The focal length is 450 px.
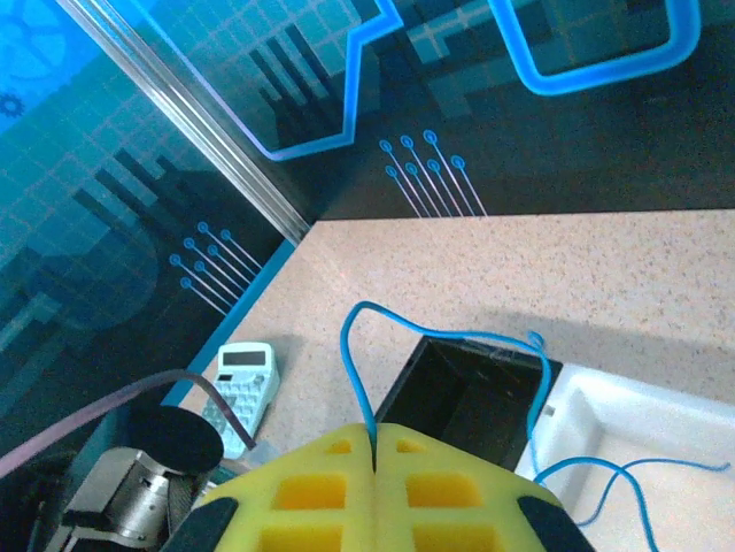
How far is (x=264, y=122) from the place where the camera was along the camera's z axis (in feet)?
2.20

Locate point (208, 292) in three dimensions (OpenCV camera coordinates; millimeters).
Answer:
(-285, 21, 795)

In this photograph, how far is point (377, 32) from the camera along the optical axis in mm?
437

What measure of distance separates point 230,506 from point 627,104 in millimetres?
413

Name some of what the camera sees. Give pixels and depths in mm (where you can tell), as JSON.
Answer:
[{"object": "black rectangular bin", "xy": [459, 397], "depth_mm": 405}, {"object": "white tray", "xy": [644, 426], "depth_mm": 277}, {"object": "thin light-blue wire", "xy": [345, 346]}]

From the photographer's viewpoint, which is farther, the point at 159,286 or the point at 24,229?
the point at 159,286

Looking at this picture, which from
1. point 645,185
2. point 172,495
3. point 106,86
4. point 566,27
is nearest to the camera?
point 172,495

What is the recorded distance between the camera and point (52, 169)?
2.067 ft

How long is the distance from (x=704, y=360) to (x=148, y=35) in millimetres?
770

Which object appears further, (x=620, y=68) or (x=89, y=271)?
(x=89, y=271)

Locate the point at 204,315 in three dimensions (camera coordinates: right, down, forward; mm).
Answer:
(-291, 62, 794)

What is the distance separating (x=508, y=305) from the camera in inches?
17.83

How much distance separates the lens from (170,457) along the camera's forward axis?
9.95 inches

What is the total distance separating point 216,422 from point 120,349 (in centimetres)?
24.8

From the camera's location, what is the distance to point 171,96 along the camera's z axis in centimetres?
70.8

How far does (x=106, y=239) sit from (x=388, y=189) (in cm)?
43.6

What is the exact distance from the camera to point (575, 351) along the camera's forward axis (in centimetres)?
37.9

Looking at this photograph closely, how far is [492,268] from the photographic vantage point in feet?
1.64
